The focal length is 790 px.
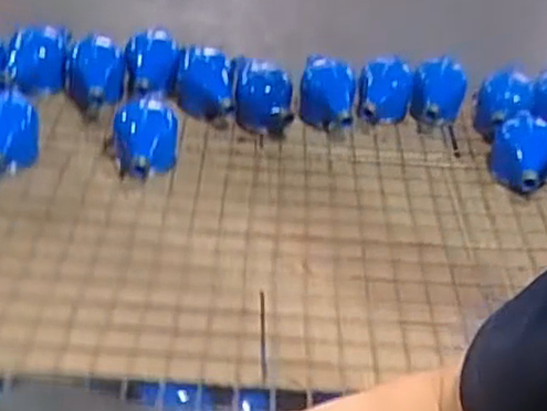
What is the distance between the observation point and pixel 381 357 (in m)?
0.801

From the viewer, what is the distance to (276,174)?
3.412ft

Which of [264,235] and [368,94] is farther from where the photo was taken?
[368,94]

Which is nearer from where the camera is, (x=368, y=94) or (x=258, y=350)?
(x=258, y=350)

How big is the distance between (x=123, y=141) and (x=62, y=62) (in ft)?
0.632

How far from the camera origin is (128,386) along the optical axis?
746 millimetres

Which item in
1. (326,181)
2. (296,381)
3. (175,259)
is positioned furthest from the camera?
(326,181)

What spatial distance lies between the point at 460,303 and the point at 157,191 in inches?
15.56

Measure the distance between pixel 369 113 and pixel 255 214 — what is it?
0.765 feet

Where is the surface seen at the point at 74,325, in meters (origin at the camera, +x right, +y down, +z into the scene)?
(-0.204, 0.123, 0.816)

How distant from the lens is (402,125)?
43.38 inches

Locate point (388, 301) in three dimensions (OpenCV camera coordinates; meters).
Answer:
(0.128, 0.107, 0.874)

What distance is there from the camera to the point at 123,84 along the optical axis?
112.3 cm

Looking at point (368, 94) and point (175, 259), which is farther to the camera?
point (368, 94)

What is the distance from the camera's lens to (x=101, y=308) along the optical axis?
835 millimetres

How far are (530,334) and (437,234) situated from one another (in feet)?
2.055

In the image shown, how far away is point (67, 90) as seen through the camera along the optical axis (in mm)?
1131

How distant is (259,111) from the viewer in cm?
106.1

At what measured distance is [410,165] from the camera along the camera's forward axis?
1059mm

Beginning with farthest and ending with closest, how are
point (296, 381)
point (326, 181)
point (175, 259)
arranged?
1. point (326, 181)
2. point (175, 259)
3. point (296, 381)

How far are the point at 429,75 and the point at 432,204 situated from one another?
0.203 metres

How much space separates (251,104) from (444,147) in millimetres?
277

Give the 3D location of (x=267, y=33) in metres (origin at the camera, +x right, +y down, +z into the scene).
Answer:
(-0.012, -0.378, 1.729)
